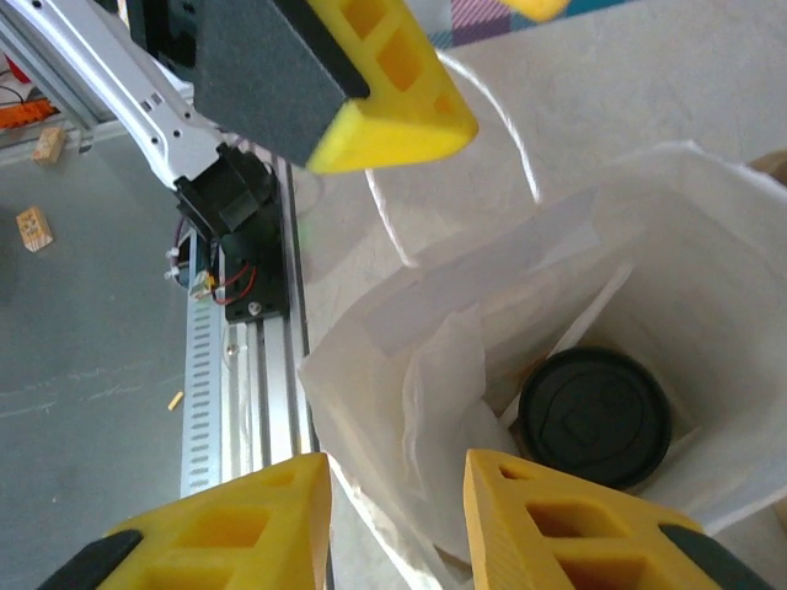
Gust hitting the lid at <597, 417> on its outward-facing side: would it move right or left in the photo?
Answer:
Left.
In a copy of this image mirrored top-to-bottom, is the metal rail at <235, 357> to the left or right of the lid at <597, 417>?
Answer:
Left.
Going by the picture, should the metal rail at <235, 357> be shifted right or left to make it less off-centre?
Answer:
Right.
